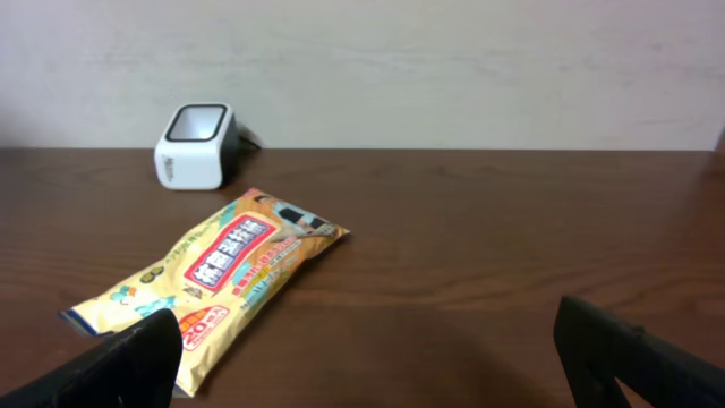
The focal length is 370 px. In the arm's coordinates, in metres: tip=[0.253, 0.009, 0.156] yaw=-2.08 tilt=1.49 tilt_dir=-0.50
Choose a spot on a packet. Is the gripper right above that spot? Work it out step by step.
Packet: pixel (235, 258)
Going straight down, the gripper lands: below the picture
Offset right in the picture ≈ -0.109 m
Offset up in the picture ≈ 0.181 m
Picture right, in the arm's axes = (cos(yaw), sin(yaw)) = (cos(-2.08), sin(-2.08)) = (-0.487, -0.873)
Picture up, in the arm's axes = (-sin(yaw), cos(yaw)) = (0.873, -0.487)
Move = offset right × picture right + offset up × picture up = -0.109 × (-0.487, -0.873) + 0.181 × (0.873, -0.487) = (0.211, 0.007) m
Goal = tip + move = (0.253, 0.009) + (0.211, 0.007) = (0.464, 0.016) m
Distance to move = √(0.211² + 0.007²) = 0.211 m
Lined up (within 0.02 m)? 0.211 ≥ 0.02, so no
